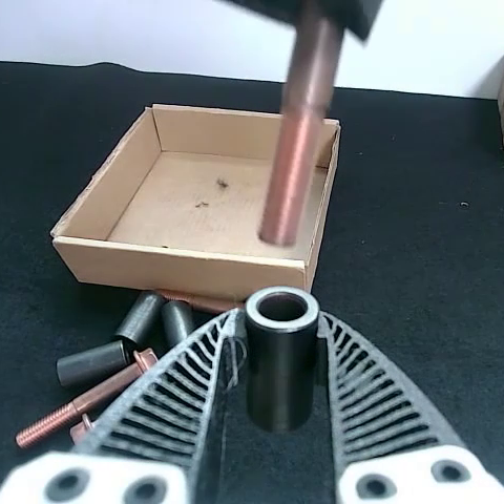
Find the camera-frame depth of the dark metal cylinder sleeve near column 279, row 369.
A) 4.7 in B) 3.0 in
A
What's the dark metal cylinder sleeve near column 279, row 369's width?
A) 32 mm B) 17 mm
B
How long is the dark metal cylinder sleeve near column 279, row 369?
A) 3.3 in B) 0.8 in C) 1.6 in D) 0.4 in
C
